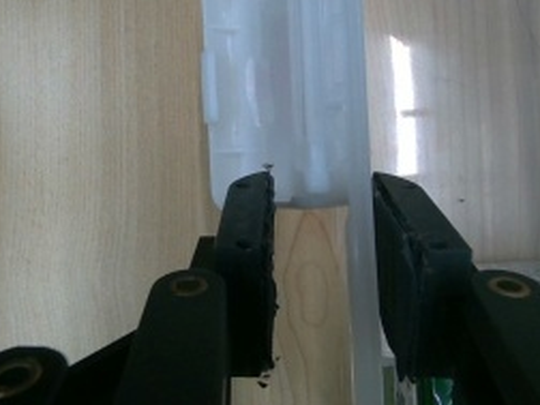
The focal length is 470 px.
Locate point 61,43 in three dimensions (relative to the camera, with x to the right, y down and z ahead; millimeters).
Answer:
(-83, -63, 185)

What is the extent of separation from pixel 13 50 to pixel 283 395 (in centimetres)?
17.4

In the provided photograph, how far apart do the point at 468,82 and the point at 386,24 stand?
39mm

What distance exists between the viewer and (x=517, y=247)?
0.176 meters

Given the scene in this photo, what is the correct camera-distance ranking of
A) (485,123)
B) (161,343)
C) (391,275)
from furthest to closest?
(485,123) > (391,275) > (161,343)

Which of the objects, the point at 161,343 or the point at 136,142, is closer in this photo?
the point at 161,343

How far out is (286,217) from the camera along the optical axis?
0.181 meters

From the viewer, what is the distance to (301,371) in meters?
0.183

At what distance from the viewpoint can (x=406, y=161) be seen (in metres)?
0.177

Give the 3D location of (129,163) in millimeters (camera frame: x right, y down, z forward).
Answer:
(-55, -15, 185)

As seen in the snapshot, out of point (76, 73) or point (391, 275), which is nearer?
point (391, 275)

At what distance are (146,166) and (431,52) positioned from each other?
120mm

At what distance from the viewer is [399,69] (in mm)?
176

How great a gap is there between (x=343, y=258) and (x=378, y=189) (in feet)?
0.291

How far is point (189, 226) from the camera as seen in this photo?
0.184 m

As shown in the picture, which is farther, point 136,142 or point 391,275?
point 136,142

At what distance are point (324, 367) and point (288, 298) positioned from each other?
0.099ft

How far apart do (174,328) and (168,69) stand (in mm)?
141

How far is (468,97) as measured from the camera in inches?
6.91

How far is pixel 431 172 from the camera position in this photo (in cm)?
17.7

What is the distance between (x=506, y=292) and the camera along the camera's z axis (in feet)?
0.223

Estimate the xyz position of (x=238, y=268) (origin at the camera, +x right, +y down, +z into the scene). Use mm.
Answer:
(-5, 11, 76)

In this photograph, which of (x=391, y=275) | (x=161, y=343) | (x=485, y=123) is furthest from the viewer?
(x=485, y=123)
